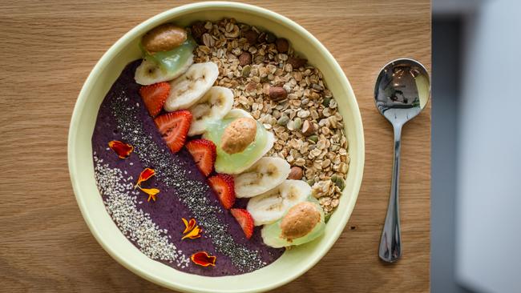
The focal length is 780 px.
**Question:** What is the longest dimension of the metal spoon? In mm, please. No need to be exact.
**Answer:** 167

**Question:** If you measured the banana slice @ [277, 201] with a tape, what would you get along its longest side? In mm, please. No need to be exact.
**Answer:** 52

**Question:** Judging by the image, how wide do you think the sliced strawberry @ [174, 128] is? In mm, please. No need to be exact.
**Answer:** 27

